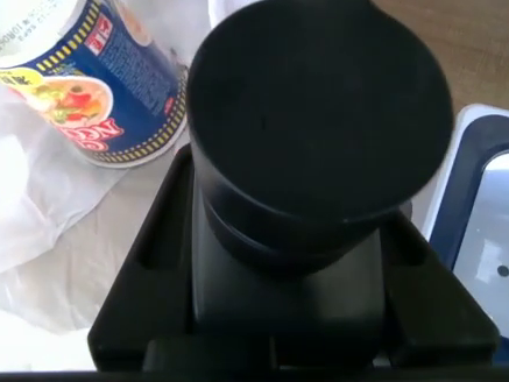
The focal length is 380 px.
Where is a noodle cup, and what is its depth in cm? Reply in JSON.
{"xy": [47, 28], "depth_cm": 16.0}
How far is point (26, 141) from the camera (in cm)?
25.3
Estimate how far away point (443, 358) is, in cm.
6.7
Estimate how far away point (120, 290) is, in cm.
7.5
